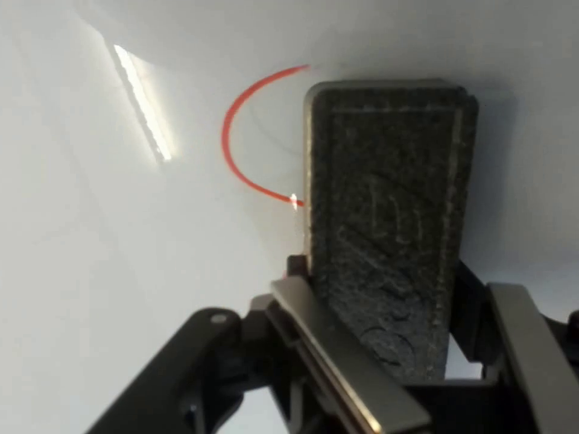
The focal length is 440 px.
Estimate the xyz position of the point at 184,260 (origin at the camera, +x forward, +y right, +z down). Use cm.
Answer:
(20.3, -4.8, 2.0)

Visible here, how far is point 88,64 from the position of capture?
177 mm

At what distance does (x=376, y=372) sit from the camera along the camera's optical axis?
0.284 ft

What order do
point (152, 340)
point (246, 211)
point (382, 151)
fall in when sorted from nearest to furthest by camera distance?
point (382, 151) < point (246, 211) < point (152, 340)

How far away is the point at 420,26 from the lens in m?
0.15

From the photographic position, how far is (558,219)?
0.532 ft

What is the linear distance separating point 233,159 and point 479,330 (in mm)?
109

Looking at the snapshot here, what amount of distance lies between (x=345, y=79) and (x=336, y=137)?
4.2cm

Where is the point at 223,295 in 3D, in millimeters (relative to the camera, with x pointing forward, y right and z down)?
(206, -31, 37)

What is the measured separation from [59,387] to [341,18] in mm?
245

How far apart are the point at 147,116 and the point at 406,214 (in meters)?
0.11

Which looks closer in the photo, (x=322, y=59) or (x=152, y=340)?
(x=322, y=59)

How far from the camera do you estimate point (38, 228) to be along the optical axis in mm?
212

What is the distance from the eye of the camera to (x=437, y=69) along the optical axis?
153mm

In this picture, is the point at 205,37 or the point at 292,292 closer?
the point at 292,292

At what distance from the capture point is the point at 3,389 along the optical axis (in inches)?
10.48

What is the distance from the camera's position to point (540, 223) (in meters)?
0.16

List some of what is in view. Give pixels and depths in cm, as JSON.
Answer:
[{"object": "duster", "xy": [389, 180], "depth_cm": 13.2}]
